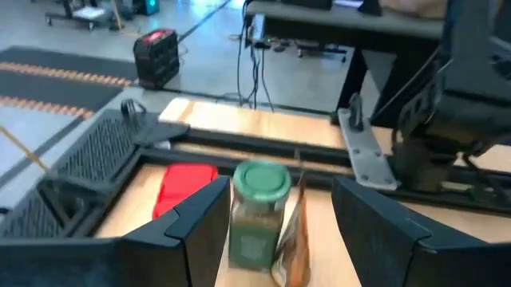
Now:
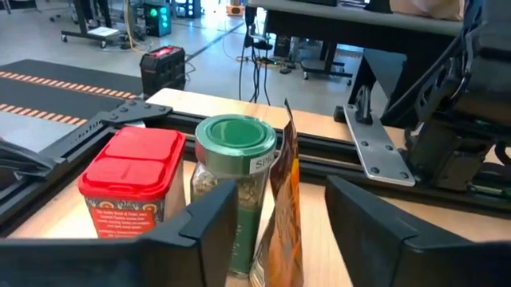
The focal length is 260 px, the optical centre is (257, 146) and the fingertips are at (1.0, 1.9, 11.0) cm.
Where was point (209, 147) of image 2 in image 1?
[244, 191]
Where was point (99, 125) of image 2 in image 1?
[131, 147]
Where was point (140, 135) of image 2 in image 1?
[186, 175]
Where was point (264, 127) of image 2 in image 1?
[283, 175]
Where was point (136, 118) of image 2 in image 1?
[161, 138]
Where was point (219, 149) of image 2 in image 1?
[253, 195]
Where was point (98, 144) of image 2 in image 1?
[134, 167]
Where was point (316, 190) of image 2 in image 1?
[321, 197]
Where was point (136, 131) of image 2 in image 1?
[180, 167]
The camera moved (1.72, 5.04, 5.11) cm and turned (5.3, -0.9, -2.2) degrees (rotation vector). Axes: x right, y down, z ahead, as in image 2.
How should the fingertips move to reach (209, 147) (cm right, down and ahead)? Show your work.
In image 1: (244, 191)
Lens distortion: small
With the camera's turn undone = (244, 191) rotated by (-5.3, 0.9, 2.2) degrees = (246, 216)
Disparity in y = 216 − 147 = 69 px
Pixels from centre = 216 − 146 = 70 px
Depth = (focal length × move down − pixels from centre × move ahead) / disparity = (260 × 5.04 − 70 × 5.11) / 69 = (1310.4 − 357.7) / 69 = 952.7 / 69 = 13.8 cm
Right of the camera = (x − centre x) × depth / focal length = (209 − 257) × 13.8 / 260 = -2.5 cm
Down from the camera = (y − centre y) × depth / focal length = (147 − 146) × 13.8 / 260 = 0.1 cm
From the fingertips = (right, down, depth) − fingertips = (-2.5, 0.1, 13.8) − (1.0, 1.9, 11.0) = (-3.5, -1.8, 2.8) cm
Would closing now pinch that exact spot? no
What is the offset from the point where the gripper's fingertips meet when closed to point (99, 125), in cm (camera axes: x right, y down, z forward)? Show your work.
In image 1: (131, 147)
Lens distortion: small
With the camera's turn undone = (131, 147) rotated by (-5.3, 0.9, 2.2) degrees = (135, 166)
Disparity in y = 166 − 125 = 41 px
Pixels from centre = 166 − 146 = 20 px
Depth = (focal length × move down − pixels from centre × move ahead) / disparity = (260 × 5.04 − 20 × 5.11) / 41 = (1310.4 − 102.2) / 41 = 1208.2 / 41 = 29.5 cm
Right of the camera ≈ -18.2 cm
Down from the camera ≈ -2.4 cm
From the fingertips = (right, down, depth) − fingertips = (-18.2, -2.4, 29.5) − (1.0, 1.9, 11.0) = (-19.2, -4.3, 18.5) cm
Would closing now pinch that exact spot? no
